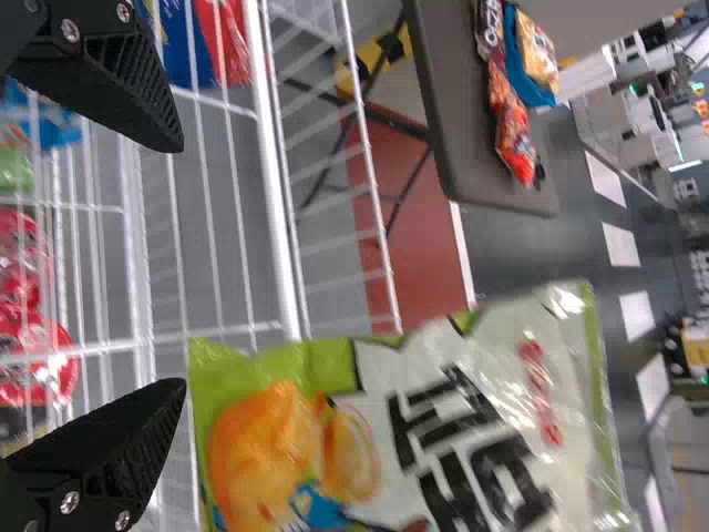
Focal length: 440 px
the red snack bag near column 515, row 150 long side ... 8.5in.
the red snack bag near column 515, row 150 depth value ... 44.1in.
